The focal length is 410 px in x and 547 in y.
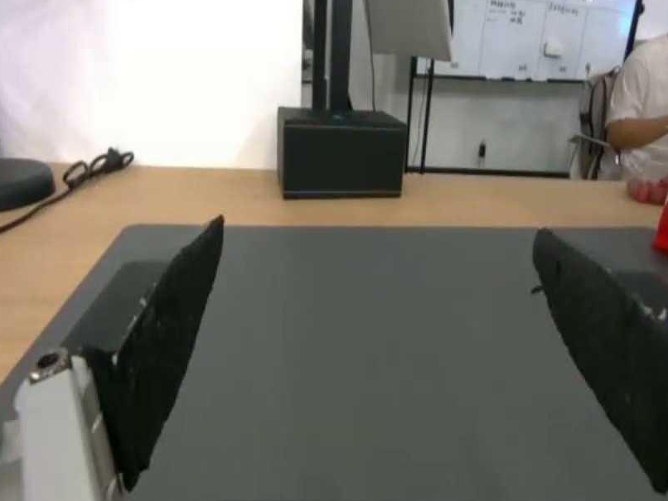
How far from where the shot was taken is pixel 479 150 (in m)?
3.128

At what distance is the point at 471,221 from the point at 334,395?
0.377 metres

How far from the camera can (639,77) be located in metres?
1.818

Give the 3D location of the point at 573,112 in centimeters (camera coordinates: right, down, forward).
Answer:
(191.3, -82.9, 311.5)

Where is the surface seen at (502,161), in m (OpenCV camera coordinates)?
(1.361, -0.541, 3.175)

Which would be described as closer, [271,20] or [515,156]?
[271,20]

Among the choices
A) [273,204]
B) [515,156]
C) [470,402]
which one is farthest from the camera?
[515,156]

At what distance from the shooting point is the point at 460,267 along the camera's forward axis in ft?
1.533

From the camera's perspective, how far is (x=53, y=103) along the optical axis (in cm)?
68.9

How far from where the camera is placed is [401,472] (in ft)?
0.812

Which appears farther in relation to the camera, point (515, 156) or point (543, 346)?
point (515, 156)

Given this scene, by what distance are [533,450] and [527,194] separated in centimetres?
54.9

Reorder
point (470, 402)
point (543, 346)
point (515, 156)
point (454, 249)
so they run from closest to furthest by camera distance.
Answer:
point (470, 402) → point (543, 346) → point (454, 249) → point (515, 156)

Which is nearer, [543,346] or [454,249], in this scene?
[543,346]

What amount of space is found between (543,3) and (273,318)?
3.041m

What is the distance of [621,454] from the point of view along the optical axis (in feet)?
0.864

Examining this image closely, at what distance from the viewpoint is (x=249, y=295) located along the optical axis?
15.65 inches

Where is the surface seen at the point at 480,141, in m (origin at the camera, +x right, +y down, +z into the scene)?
(1.154, -0.646, 3.108)

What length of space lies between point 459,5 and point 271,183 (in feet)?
7.934

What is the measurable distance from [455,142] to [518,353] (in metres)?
2.933

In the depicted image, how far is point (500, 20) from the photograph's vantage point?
2.671 m

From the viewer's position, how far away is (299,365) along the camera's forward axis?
32.1 cm

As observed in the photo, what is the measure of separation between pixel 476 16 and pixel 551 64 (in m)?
0.648
